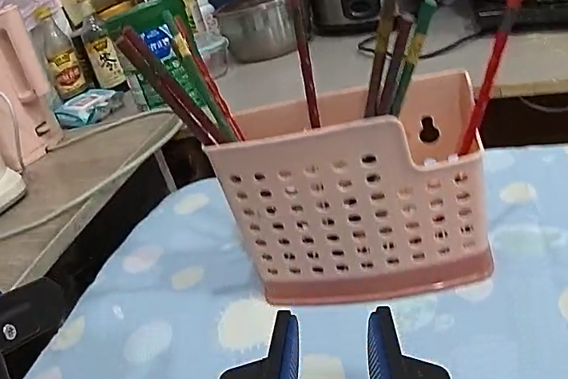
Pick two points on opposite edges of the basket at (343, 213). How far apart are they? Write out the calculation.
Physical span ≈ 17.9 cm
Edges: (235, 218), (483, 172)
Span in the image = √((483 - 235)² + (218 - 172)²) = 252 px
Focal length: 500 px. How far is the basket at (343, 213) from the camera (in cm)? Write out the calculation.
Depth = focal length · physical span / span in the image = 500 · 17.9 / 252 = 35.5 cm
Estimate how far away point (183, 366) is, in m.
0.362
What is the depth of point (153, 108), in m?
0.719
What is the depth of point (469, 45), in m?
0.735
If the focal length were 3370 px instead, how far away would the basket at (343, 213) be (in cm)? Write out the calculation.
Depth = focal length · physical span / span in the image = 3370 · 17.9 / 252 = 239.4 cm
